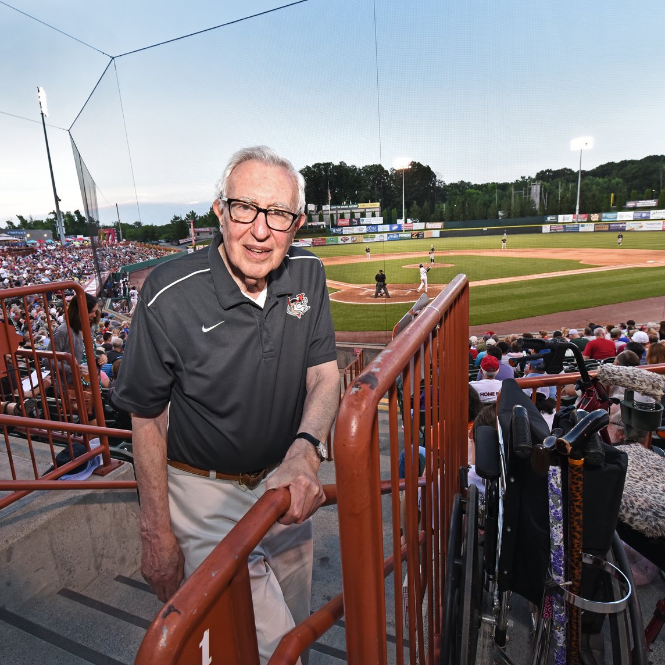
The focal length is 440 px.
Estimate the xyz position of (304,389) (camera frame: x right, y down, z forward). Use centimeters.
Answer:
(-12, 25, 192)

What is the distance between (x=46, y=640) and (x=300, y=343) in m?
2.27

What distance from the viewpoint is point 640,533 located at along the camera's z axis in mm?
2072

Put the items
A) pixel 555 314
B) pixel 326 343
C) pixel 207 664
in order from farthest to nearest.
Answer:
pixel 555 314, pixel 326 343, pixel 207 664

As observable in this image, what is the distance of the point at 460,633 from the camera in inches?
62.6

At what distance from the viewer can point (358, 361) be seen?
10643mm

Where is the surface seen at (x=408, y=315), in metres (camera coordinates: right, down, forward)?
(0.70, -0.15, 4.06)

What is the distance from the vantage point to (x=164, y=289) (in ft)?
5.36

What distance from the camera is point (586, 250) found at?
3699 cm

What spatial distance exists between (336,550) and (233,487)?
7.19ft

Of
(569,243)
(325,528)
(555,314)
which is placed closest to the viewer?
(325,528)

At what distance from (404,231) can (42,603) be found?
1685 inches

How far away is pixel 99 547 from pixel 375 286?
90.1 feet

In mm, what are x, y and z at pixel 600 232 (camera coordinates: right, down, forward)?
(27379, -10186, 45071)

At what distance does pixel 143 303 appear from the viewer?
1593mm

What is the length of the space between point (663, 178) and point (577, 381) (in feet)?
158

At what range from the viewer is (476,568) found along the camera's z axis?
6.03 ft

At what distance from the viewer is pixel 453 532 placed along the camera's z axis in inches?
72.0

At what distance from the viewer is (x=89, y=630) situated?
2.55 meters

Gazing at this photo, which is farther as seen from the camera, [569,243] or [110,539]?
[569,243]

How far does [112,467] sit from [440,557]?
303cm

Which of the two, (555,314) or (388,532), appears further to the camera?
(555,314)

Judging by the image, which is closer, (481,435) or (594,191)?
(481,435)
